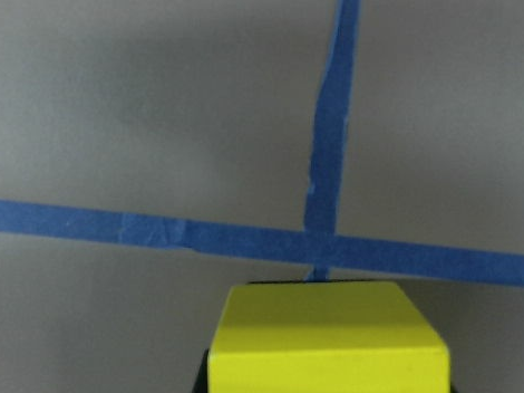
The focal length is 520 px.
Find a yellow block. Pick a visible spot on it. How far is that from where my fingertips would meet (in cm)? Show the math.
Where the fingertips would meet: at (315, 375), depth ~ 16.0 cm
Yellow block: at (330, 368), depth ~ 10.5 cm
Forward = object depth - fingertip depth = 10.5 - 16.0 = -5.5 cm
Right of the fingertips ~ -0.1 cm
Down from the fingertips ~ -2.1 cm
Distance = sqrt(forward**2 + right**2 + down**2) = sqrt((-5.5)**2 + (-0.1)**2 + (-2.1)**2) = 5.9 cm
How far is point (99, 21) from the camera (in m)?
0.155
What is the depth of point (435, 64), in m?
0.153
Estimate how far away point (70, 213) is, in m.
0.161
